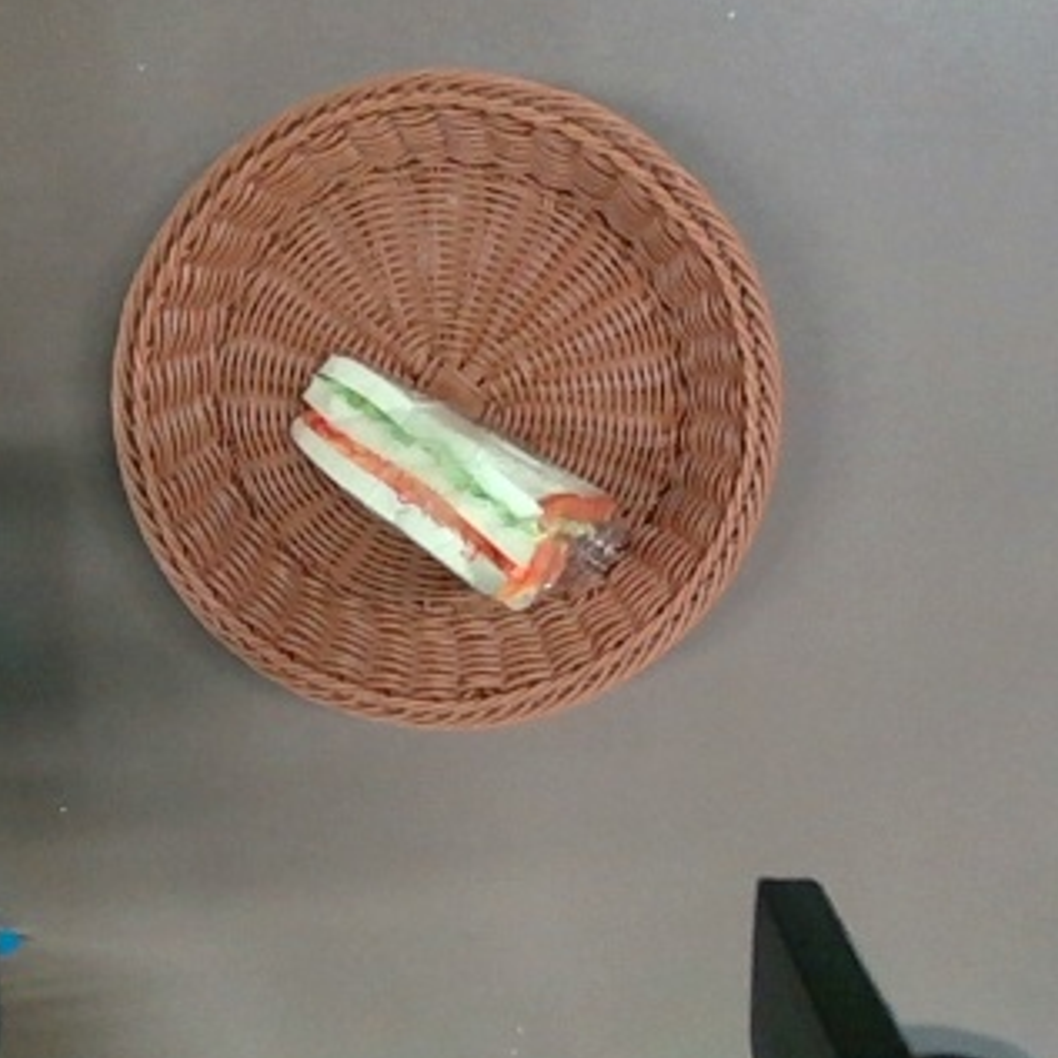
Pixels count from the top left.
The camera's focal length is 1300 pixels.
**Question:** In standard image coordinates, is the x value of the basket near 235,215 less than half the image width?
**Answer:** yes

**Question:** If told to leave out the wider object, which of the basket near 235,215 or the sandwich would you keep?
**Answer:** the sandwich

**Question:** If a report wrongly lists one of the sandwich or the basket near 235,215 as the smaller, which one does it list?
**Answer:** the basket

